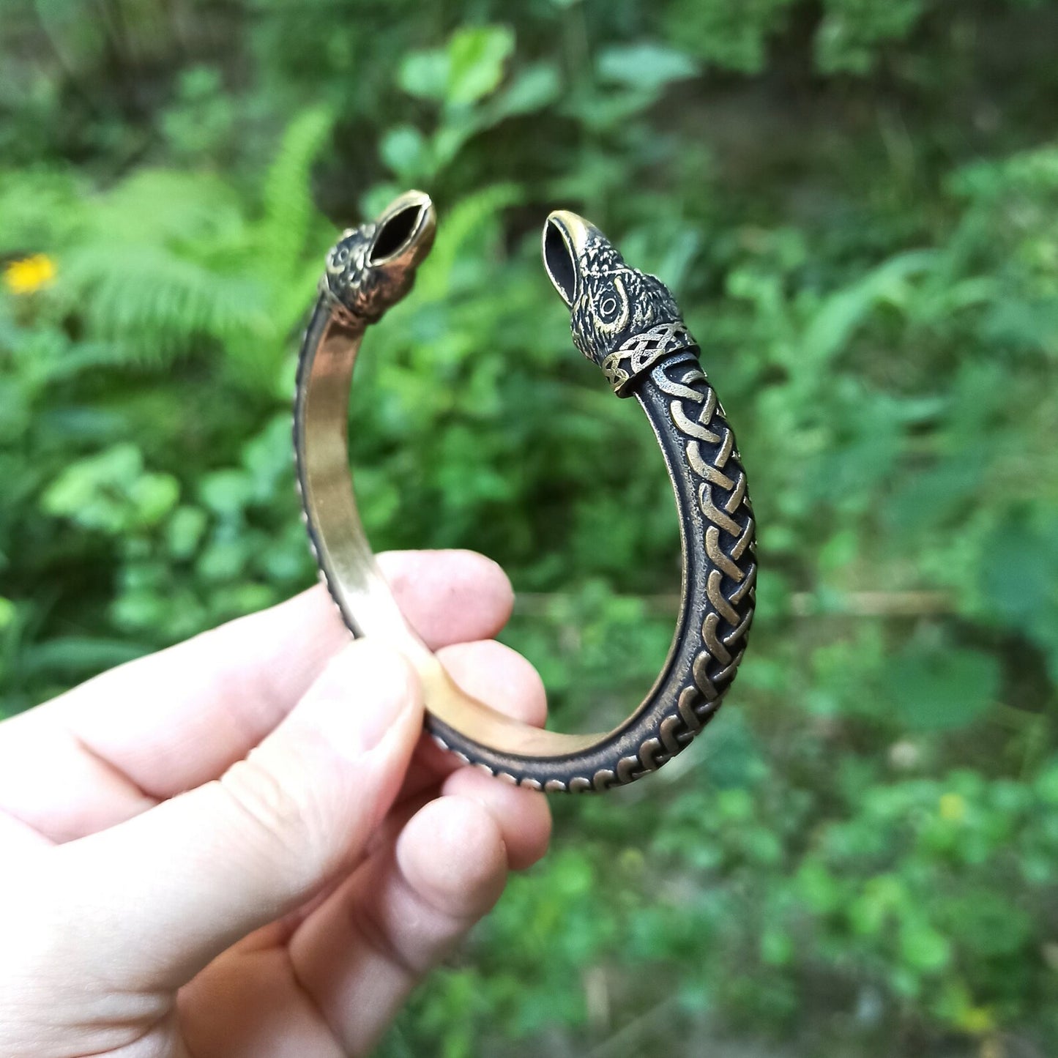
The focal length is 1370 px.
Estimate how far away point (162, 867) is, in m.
0.158
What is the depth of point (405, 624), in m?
0.215
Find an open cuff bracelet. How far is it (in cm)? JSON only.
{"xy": [687, 449], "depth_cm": 15.8}
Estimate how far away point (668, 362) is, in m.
0.159
